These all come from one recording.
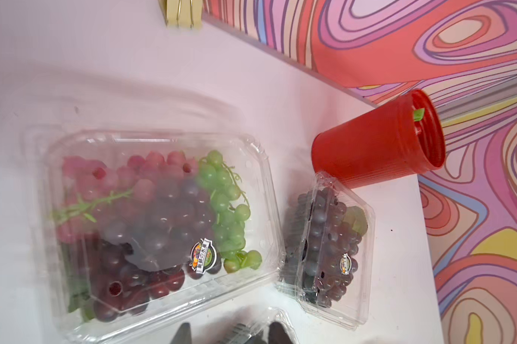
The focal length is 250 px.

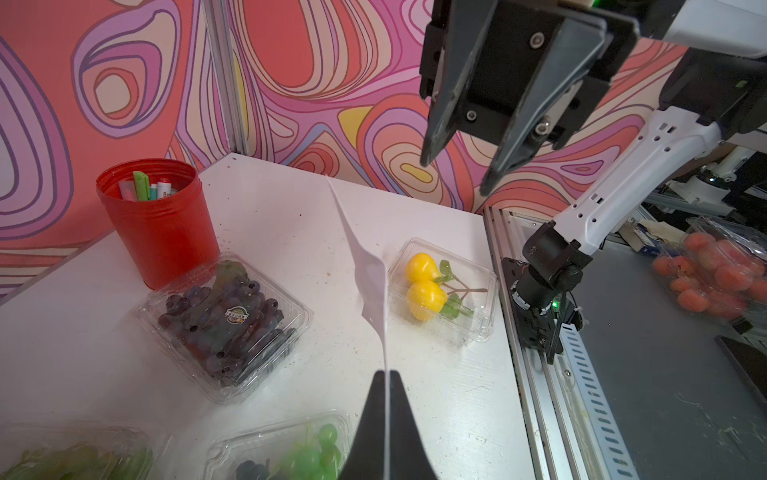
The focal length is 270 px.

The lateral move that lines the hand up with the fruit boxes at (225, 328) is 19 cm to the left.
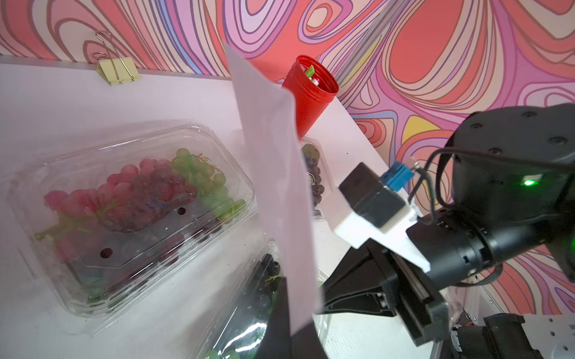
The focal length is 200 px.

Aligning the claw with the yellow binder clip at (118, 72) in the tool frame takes 29 cm to the left and 8 cm up.
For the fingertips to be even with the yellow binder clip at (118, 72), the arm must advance 32 cm.
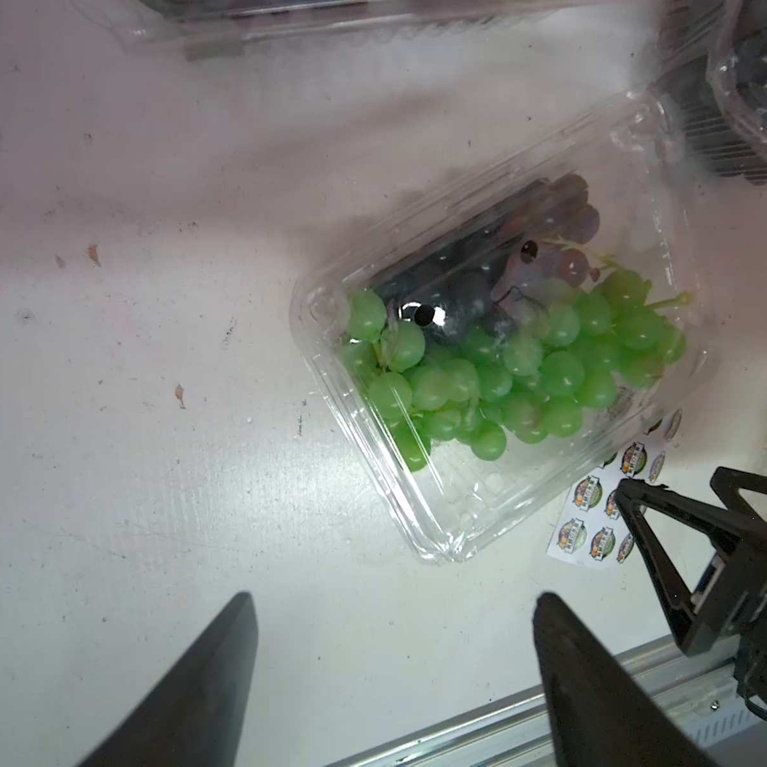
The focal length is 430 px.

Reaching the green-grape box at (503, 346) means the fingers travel 5 cm to the right, 1 cm up and 11 cm forward.
